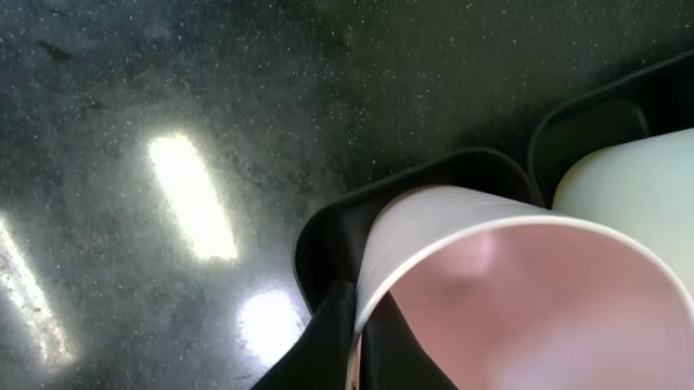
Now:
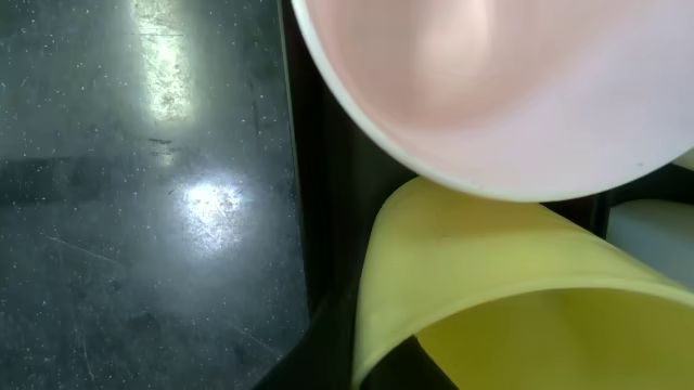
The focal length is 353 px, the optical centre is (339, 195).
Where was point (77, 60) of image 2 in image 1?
[166, 347]
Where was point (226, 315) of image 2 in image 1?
out of view
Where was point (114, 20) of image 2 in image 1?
[184, 311]
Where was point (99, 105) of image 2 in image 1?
[188, 374]
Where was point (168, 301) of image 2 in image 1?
out of view
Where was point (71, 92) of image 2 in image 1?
[166, 372]
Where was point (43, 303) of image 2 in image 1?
out of view
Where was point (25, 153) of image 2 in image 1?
out of view
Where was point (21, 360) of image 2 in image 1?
out of view
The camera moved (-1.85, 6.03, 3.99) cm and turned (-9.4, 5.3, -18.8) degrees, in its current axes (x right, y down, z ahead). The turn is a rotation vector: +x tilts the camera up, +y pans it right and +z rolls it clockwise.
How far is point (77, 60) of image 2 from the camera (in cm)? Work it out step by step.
In image 1: (166, 347)
Lens distortion: small
Without the rotation = (166, 347) rotated by (9.4, -5.3, 18.8) degrees = (101, 221)
Shift in y = 221 − 60 = 161 px
Pixels from centre = 221 − 195 = 26 px
Depth = (focal length × move down − pixels from centre × move ahead) ÷ shift = (353 × 6.03 − 26 × 3.99) ÷ 161 = (2128.59 − 103.74) ÷ 161 = 2024.85 ÷ 161 = 12.6 cm
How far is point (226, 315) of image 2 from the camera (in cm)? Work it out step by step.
In image 1: out of view, so can't triangulate
Estimated depth ≈ 15.1 cm
